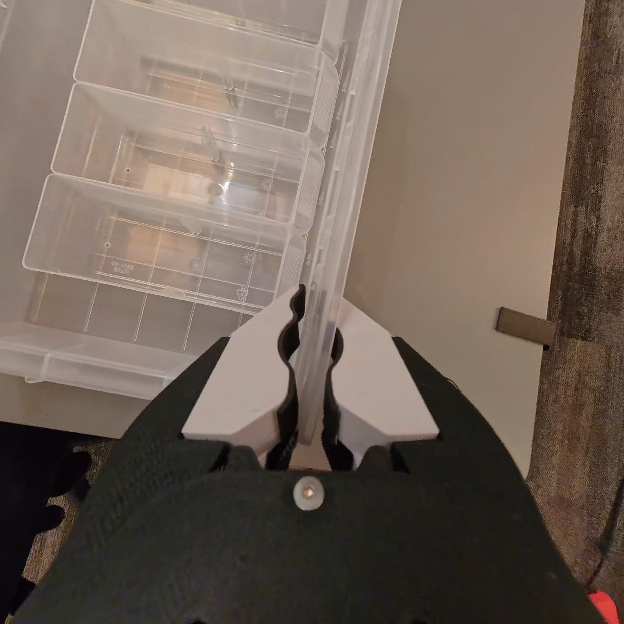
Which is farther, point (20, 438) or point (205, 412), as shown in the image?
point (20, 438)

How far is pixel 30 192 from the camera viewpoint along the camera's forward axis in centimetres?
18.5

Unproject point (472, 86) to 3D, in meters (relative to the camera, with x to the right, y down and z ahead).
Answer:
(0.129, -0.181, 0.211)

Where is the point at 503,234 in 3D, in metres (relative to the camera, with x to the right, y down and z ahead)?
(0.150, -0.061, 0.205)

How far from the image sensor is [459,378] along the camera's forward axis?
0.20 metres

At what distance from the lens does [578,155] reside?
95.3 cm

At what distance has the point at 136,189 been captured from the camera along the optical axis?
17.0 centimetres

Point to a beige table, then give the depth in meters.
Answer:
(456,169), 0.206 meters

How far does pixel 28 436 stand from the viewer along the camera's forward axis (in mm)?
303

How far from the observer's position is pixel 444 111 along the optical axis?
0.684ft

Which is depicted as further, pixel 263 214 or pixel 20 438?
pixel 20 438

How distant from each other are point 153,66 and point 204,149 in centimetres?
6.9

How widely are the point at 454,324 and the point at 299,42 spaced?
0.22 meters

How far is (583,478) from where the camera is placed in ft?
2.93

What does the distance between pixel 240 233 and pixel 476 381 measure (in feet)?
0.68

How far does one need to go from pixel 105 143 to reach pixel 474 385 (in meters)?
0.32

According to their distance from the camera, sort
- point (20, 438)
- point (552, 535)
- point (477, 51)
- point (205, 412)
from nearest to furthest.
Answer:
point (205, 412), point (477, 51), point (20, 438), point (552, 535)

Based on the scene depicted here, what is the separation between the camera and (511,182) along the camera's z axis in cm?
20.8

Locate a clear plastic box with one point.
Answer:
(351, 169)
